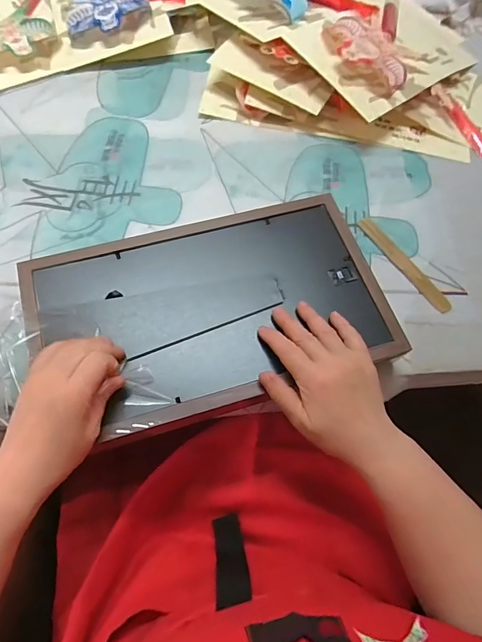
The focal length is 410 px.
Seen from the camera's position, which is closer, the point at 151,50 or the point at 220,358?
the point at 220,358

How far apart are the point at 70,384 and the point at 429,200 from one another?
489 millimetres

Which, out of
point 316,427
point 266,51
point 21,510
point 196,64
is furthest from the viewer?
point 196,64

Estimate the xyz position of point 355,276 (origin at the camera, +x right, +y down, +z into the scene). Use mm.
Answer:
(118, -47, 435)

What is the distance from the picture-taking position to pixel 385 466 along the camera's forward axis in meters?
0.34

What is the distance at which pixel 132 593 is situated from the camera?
0.41 meters

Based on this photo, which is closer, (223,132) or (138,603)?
(138,603)

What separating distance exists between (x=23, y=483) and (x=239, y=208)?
0.38 meters

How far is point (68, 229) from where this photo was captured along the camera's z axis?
0.48 meters

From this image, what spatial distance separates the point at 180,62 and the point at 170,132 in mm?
155

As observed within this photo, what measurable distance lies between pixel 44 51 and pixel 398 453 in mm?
731

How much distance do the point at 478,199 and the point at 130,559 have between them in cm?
61.8

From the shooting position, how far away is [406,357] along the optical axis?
44.5 cm

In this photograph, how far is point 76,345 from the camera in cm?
34.5

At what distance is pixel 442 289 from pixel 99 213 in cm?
42.3

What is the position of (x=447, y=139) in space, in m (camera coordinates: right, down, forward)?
(0.296, -0.263, 0.608)

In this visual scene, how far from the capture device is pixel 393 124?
601 millimetres

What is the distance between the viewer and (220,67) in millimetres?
595

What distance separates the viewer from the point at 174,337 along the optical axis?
394 millimetres

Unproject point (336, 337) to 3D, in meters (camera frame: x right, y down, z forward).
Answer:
(0.088, 0.015, 0.388)

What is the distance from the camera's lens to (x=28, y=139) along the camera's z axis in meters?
0.53

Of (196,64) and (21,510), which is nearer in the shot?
(21,510)

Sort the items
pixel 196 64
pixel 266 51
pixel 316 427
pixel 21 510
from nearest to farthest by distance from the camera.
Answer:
pixel 21 510 < pixel 316 427 < pixel 266 51 < pixel 196 64
